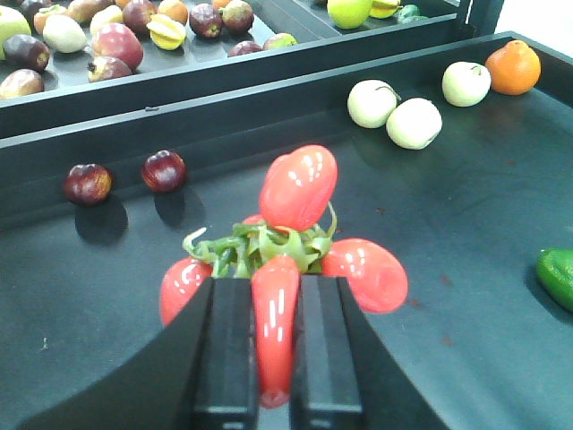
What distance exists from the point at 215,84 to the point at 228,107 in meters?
0.11

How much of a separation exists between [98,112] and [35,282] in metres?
0.34

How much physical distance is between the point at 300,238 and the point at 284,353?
4.6cm

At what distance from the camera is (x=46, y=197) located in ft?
2.13

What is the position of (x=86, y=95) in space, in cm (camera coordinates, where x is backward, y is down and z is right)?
(-73.8, -16.8, -31.0)

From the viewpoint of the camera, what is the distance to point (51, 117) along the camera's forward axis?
73.5 centimetres

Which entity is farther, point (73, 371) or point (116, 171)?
point (116, 171)

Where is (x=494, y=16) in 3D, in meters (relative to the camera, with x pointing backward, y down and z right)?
(-0.881, -0.357, 0.437)

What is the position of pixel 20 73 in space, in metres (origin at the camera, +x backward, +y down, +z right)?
(-0.801, -0.221, -0.455)

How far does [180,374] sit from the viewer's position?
74 millimetres

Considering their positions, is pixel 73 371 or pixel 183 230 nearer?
pixel 73 371

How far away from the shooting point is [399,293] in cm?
14.4

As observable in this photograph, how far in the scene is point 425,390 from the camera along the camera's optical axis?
0.43 metres

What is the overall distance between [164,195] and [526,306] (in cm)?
48.6

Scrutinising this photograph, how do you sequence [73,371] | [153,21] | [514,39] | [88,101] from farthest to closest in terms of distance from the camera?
[153,21] > [514,39] > [88,101] > [73,371]

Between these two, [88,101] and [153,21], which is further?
[153,21]

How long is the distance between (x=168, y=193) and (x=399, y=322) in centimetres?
36.6

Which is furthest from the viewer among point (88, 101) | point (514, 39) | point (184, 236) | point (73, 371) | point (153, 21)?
point (153, 21)

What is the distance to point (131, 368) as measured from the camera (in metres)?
0.08

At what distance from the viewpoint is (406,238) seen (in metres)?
0.58

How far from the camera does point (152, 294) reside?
520mm

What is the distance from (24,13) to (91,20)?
0.482 feet

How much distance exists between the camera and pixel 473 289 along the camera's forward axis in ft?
1.70
